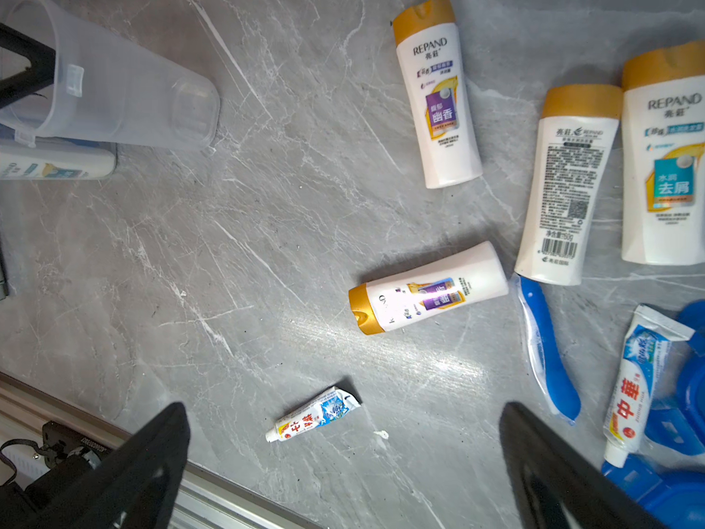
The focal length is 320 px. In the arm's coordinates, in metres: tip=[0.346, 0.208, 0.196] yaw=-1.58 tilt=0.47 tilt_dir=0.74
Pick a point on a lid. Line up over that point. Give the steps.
Lid: at (430, 13)
Going straight down, the gripper lands at: (413, 284)
Offset right in the picture ≈ 0.005 m
Offset up in the picture ≈ 0.179 m
Picture right, in the arm's axes = (cos(yaw), sin(yaw)) = (cos(-1.58), sin(-1.58)) = (-0.009, -1.000)
Picture up, in the arm's axes = (-sin(yaw), cos(yaw)) = (1.000, -0.009)
Move = offset right * picture right + offset up * picture up = 0.005 * (-0.009, -1.000) + 0.179 * (1.000, -0.009) = (0.179, -0.007) m
Goal = tip + move = (0.346, 0.208) + (0.179, -0.007) = (0.525, 0.201) m
Distance to move = sqrt(0.179^2 + (-0.007)^2) = 0.179 m
Already lined up (within 0.02 m)? 0.179 >= 0.02, so no
